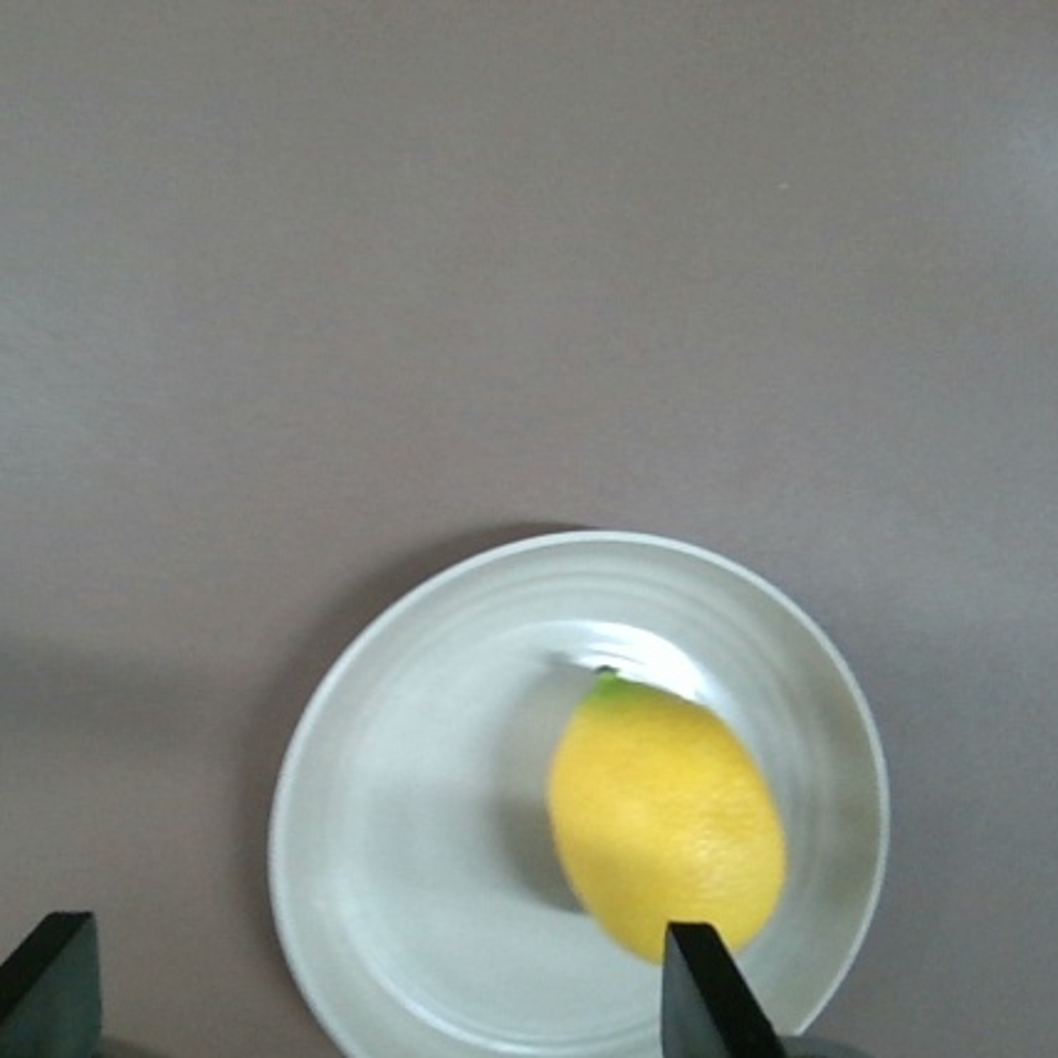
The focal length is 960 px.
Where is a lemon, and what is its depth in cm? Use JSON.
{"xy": [668, 834], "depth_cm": 26.1}
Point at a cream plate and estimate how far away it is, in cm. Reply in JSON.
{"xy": [448, 962], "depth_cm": 31.1}
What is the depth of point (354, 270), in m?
0.29
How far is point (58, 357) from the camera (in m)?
0.29
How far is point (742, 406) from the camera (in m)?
0.32
